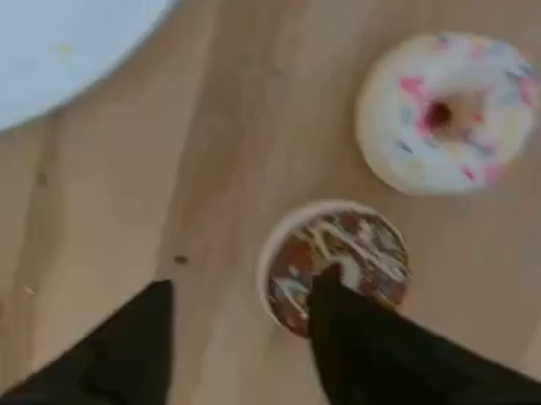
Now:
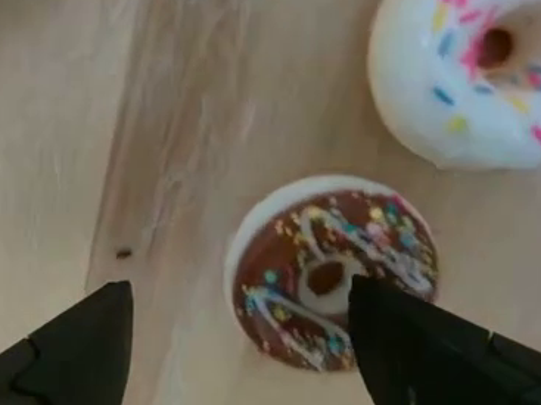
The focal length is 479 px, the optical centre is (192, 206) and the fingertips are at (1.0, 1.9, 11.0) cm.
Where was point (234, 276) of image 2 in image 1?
[266, 272]
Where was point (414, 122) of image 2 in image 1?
[388, 164]
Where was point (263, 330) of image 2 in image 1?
[288, 312]
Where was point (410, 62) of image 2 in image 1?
[383, 125]
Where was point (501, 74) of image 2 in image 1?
[442, 133]
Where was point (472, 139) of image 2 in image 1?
[425, 175]
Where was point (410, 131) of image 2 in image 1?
[385, 170]
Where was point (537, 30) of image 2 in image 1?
[463, 106]
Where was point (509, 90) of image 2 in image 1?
[447, 144]
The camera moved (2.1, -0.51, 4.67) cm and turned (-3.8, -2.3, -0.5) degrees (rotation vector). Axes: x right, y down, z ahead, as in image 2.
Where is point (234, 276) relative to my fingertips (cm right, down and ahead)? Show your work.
Same point in image 1: (266, 272)
Lens distortion: small
With the camera's turn undone = (266, 272) rotated by (3.8, 2.3, 0.5) degrees = (285, 241)
Shift in x = 285 - 234 = 51 px
Pixels from centre = 285 - 192 = 93 px
Depth = (focal length * move right - pixels from centre * move ahead) / shift = (479 * 2.1 - 93 * 4.67) / 51 = (1005.9 - 434.31) / 51 = 571.59 / 51 = 11.2 cm
Right of the camera = (x - centre x) * depth / focal length = (234 - 192) * 11.2 / 479 = 1.0 cm
Down from the camera = (y - centre y) * depth / focal length = (276 - 206) * 11.2 / 479 = 1.6 cm
From the fingertips = (right, down, depth) - fingertips = (1.0, 1.6, 11.2) - (1.0, 1.9, 11.0) = (0.0, -0.3, 0.2) cm
Between the fingers? yes
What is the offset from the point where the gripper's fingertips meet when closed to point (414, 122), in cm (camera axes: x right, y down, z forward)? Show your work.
Same point in image 1: (388, 164)
Lens distortion: small, but there's too little parallax to triangulate reliably
Depth by eye: about 9.7 cm
Right of the camera = (x - centre x) * depth / focal length = (414 - 192) * 9.7 / 479 = 4.5 cm
Down from the camera = (y - centre y) * depth / focal length = (122 - 206) * 9.7 / 479 = -1.7 cm
From the fingertips = (right, down, depth) - fingertips = (4.5, -1.7, 9.7) - (1.0, 1.9, 11.0) = (3.5, -3.6, -1.3) cm
Between the fingers? no
